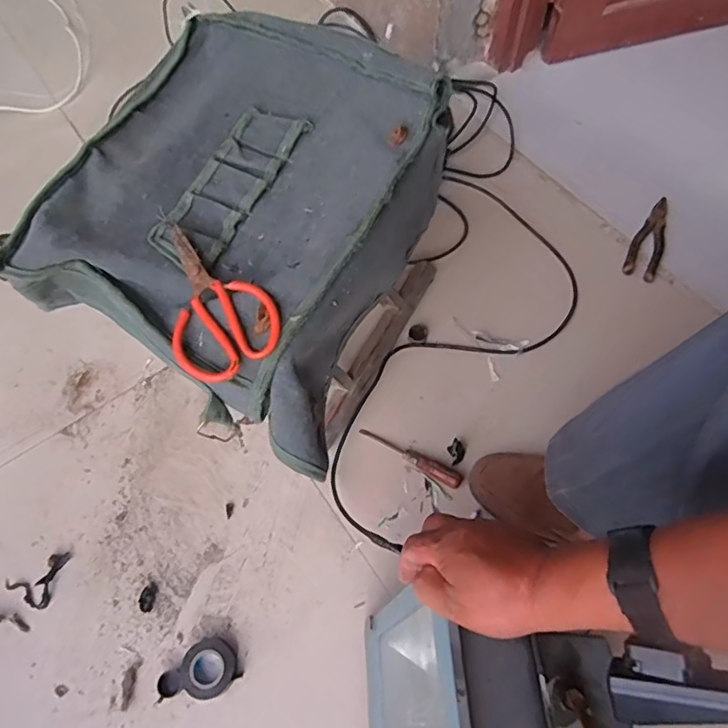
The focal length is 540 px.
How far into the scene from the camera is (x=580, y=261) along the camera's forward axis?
0.831 metres

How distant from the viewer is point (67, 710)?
0.590 meters

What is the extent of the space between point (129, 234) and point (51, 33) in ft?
2.909

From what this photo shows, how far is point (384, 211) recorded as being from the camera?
20.02 inches

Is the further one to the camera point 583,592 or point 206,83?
point 206,83

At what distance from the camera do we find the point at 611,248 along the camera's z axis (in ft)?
2.770

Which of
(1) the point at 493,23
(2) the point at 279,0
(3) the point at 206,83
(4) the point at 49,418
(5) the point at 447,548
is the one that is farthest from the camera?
(2) the point at 279,0

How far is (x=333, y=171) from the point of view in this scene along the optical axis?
0.541m

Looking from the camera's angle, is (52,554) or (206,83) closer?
(206,83)

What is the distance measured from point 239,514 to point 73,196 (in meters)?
0.409

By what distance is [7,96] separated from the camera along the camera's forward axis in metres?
1.008

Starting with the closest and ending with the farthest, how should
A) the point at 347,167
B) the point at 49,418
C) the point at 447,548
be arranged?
the point at 447,548 → the point at 347,167 → the point at 49,418

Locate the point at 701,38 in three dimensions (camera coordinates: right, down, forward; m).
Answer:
(0.690, -0.665, 1.102)

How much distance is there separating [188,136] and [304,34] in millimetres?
163

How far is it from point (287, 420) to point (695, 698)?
33.5 cm

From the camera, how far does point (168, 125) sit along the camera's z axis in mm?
558

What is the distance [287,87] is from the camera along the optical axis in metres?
0.584

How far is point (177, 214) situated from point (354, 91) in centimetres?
22.4

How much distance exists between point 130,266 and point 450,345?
453 millimetres

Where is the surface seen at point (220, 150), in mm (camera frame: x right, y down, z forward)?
(-148, -220, 556)

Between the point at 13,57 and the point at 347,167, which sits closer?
the point at 347,167

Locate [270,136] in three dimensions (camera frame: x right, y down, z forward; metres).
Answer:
(-0.098, -0.237, 0.564)

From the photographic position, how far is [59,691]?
1.966ft
